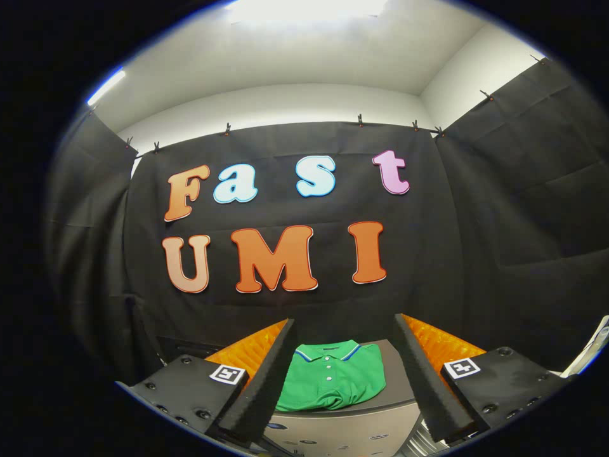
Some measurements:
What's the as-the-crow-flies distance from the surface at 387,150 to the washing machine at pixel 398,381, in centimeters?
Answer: 120.3 cm.
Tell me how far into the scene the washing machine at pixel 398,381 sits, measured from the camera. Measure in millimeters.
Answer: 280 mm.
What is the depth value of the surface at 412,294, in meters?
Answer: 0.846 m.
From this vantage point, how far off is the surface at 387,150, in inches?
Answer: 41.3 in.
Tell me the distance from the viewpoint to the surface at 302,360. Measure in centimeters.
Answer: 38.4 cm.
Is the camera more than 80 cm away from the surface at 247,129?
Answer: Yes.
